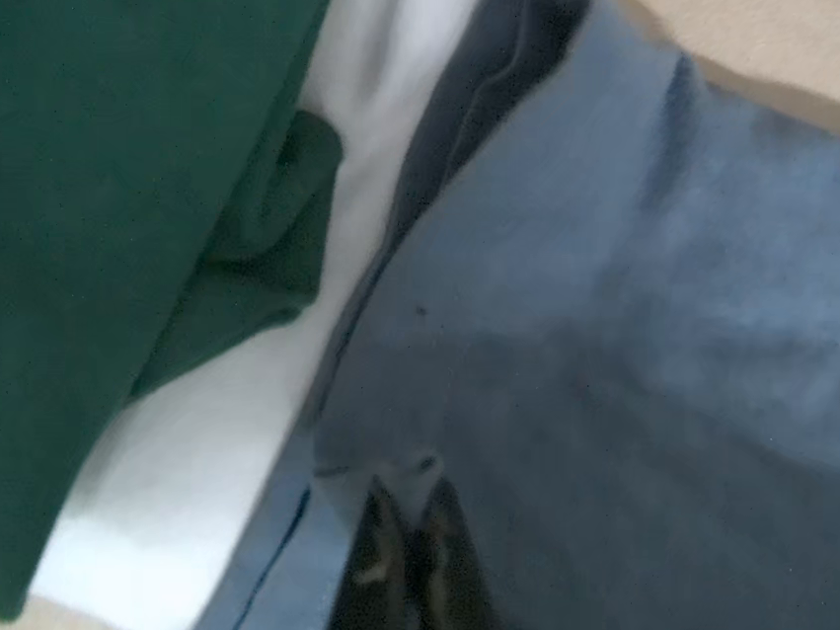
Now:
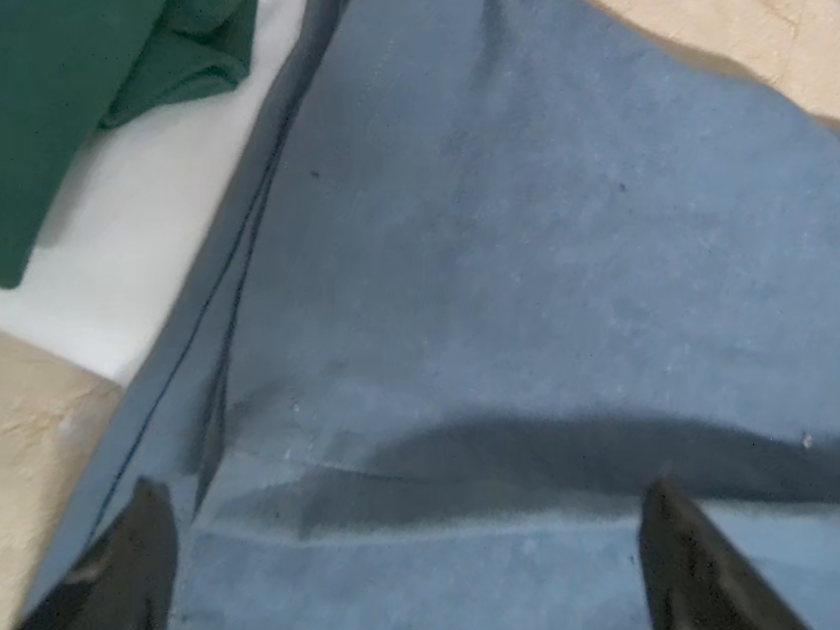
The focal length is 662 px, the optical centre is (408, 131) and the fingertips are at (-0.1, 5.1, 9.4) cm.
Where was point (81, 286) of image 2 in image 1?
[114, 560]
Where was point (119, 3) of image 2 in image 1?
[140, 268]
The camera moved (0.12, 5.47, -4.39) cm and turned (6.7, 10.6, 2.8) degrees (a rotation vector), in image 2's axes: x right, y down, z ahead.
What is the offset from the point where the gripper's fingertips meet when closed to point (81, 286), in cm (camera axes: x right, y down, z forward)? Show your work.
In image 1: (114, 560)
Lens distortion: small
Corrected for the turn = (114, 560) rotated by (-6.7, -10.6, -2.8) degrees = (-58, 760)
Parallax in y = 760 - 286 = 474 px
Pixels from centre = 760 - 131 = 629 px
Depth = (focal length × move down - pixels from centre × move ahead) / parallax = (662 × 5.47 - 629 × (-4.39)) / 474 = (3621.14 - (-2761.31)) / 474 = 6382.45 / 474 = 13.5 cm
Right of the camera ≈ -6.7 cm
Down from the camera ≈ 3.0 cm
From the fingertips = (right, down, depth) - fingertips = (-6.7, 3.0, 13.5) - (-0.1, 5.1, 9.4) = (-6.6, -2.1, 4.1) cm
Would the fingertips close on that exact spot? no
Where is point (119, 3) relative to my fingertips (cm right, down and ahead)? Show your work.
In image 1: (140, 268)
Lens distortion: small
Corrected for the turn = (140, 268) rotated by (-6.7, -10.6, -2.8) degrees = (-19, 388)
Parallax in y = 388 - 3 = 385 px
Pixels from centre = 388 - 131 = 257 px
Depth = (focal length × move down - pixels from centre × move ahead) / parallax = (662 × 5.47 - 257 × (-4.39)) / 385 = (3621.14 - (-1128.23)) / 385 = 4749.37 / 385 = 12.3 cm
Right of the camera ≈ -5.3 cm
Down from the camera ≈ -2.2 cm
From the fingertips = (right, down, depth) - fingertips = (-5.3, -2.2, 12.3) - (-0.1, 5.1, 9.4) = (-5.2, -7.3, 2.9) cm
Would the fingertips close on that exact spot? no
